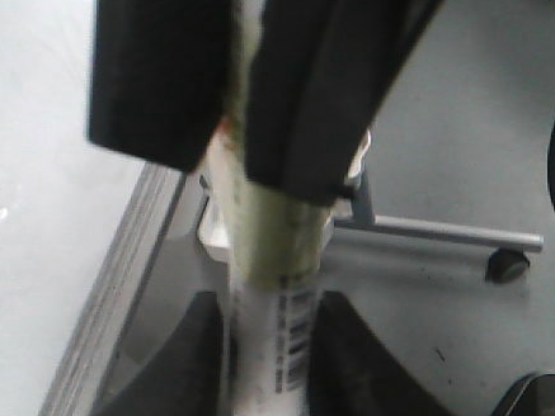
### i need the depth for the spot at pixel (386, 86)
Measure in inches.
3.2 in or so.

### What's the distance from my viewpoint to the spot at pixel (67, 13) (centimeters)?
Approximately 27.7 cm.

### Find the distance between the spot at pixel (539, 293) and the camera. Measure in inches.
43.3 in, roughly.

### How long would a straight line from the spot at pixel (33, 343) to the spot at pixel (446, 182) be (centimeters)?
It comes to 109.6 cm.

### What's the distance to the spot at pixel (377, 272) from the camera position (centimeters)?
Roughly 118.0 cm from the viewpoint.

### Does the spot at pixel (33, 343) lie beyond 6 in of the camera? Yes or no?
Yes.

